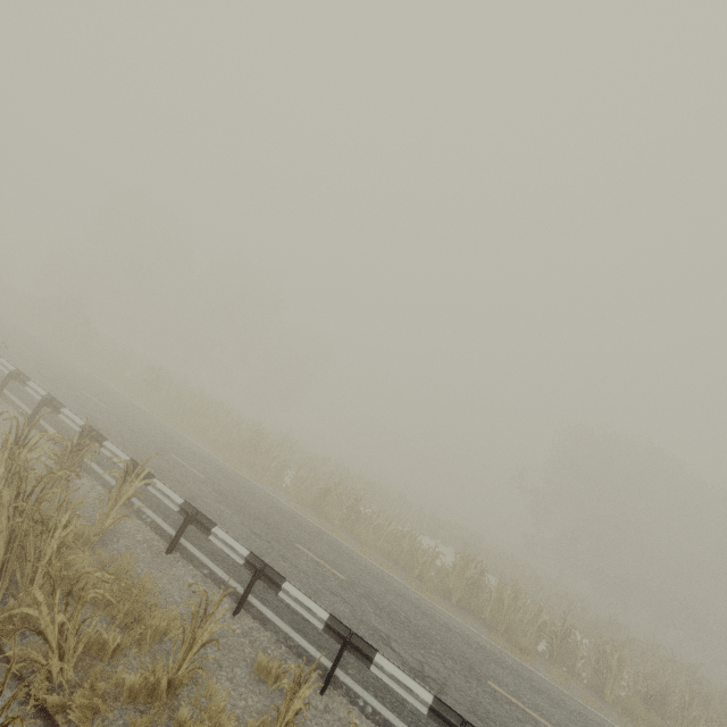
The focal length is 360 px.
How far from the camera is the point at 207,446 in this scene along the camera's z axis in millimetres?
18500

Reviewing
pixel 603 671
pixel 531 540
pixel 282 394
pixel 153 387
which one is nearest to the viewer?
pixel 603 671

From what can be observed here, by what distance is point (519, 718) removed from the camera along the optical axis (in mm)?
7738

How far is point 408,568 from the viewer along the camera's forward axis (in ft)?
48.6

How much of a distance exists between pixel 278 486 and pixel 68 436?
9.73 meters

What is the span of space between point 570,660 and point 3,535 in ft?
59.3

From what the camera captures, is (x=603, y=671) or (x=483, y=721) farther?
(x=603, y=671)

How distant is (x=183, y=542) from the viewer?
7.96 metres

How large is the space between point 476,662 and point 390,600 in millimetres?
2555

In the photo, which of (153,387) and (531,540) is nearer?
(153,387)

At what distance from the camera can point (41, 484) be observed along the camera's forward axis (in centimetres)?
659

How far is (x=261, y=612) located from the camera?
696 cm

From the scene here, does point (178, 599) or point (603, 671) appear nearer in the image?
point (178, 599)

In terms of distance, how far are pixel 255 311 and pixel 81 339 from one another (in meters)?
23.8

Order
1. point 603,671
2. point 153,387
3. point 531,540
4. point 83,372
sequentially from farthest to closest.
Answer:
point 531,540 > point 153,387 > point 83,372 > point 603,671

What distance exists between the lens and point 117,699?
4223mm

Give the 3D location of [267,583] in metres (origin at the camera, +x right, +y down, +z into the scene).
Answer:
(-1.84, 4.22, 6.97)

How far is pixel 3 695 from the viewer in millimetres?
3957

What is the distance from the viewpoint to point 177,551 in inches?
303

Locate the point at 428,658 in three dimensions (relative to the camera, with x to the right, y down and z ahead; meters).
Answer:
(1.49, 6.70, 8.27)
